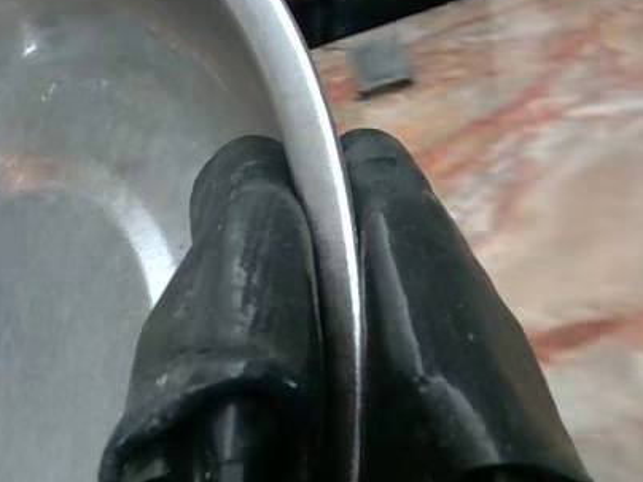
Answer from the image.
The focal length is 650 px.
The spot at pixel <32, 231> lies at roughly 14 centimetres from the camera.
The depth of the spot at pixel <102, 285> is 12 centimetres.
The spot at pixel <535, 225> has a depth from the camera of 38 centimetres.
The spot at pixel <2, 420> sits 13 centimetres from the camera.
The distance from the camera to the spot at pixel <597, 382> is 26 centimetres.
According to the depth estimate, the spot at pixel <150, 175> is 13 centimetres from the camera.
